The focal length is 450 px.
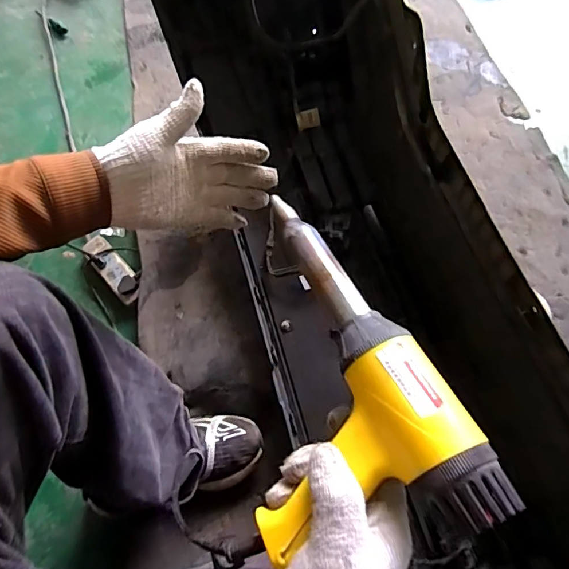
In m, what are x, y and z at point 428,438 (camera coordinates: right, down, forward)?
(0.088, 0.095, 0.304)

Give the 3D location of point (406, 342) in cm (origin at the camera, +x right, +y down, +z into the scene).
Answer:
(8.6, 4.0, 34.0)

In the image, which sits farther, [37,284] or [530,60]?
[530,60]

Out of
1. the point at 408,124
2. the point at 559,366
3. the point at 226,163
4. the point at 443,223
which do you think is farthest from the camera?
the point at 443,223

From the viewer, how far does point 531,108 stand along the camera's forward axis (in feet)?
3.66

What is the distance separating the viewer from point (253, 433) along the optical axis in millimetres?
723

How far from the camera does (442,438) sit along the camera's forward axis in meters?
0.30

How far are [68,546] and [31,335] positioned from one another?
0.55m

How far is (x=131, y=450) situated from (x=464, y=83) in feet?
3.69

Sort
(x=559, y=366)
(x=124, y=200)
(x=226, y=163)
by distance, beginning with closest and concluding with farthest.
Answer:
(x=124, y=200), (x=226, y=163), (x=559, y=366)

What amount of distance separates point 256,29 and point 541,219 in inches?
26.84

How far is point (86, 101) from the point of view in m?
1.18

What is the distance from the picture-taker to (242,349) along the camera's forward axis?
0.81m

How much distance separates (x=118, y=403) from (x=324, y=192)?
2.007 ft

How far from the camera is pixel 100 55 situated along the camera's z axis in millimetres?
1230

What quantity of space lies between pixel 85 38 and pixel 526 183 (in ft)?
4.12

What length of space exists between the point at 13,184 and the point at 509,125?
109.2cm

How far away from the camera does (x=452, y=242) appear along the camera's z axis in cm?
86.5

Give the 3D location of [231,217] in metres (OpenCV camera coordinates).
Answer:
(-0.061, -0.076, 0.498)

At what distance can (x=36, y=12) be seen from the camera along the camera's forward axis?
129.4 centimetres

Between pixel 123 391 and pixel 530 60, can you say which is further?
pixel 530 60

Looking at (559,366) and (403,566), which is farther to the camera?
(559,366)

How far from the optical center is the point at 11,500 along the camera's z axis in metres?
0.38
